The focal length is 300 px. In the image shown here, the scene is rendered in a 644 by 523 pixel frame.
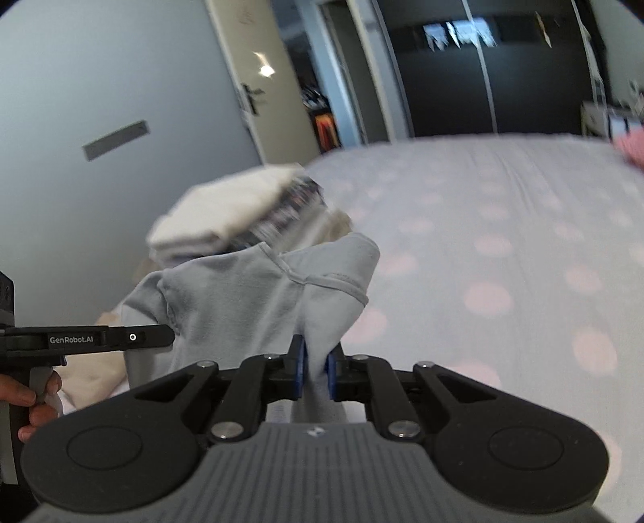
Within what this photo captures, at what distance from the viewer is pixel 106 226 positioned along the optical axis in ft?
4.320

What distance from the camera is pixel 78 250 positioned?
1.186m

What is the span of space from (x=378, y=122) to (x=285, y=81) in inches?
78.08

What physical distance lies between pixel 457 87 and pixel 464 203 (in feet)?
6.496

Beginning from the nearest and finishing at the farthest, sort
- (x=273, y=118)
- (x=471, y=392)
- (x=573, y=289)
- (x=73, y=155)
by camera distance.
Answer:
(x=471, y=392) < (x=573, y=289) < (x=73, y=155) < (x=273, y=118)

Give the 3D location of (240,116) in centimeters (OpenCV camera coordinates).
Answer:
(-56.7, -113.4, 200.5)

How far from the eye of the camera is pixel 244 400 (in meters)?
0.068

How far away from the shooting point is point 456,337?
1.137ft

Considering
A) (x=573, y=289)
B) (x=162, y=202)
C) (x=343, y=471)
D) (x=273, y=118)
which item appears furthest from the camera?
(x=273, y=118)

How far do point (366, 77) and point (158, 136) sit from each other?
123.46 inches

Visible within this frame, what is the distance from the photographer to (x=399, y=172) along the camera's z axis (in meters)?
0.998

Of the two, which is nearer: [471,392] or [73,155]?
[471,392]

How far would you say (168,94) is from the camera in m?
1.487

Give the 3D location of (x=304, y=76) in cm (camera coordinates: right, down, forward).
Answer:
(-15.6, -251.3, 337.6)

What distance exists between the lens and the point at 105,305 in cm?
132.3

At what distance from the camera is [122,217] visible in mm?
1386

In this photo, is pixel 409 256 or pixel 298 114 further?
pixel 298 114

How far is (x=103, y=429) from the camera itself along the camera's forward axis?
0.150 ft

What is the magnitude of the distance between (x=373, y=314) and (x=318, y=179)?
2.938ft

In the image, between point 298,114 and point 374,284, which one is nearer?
point 374,284

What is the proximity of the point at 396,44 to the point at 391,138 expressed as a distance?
88.8 cm

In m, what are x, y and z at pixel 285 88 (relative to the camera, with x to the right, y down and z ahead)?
(-0.277, -1.574, 2.296)

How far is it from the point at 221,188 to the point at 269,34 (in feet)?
7.844
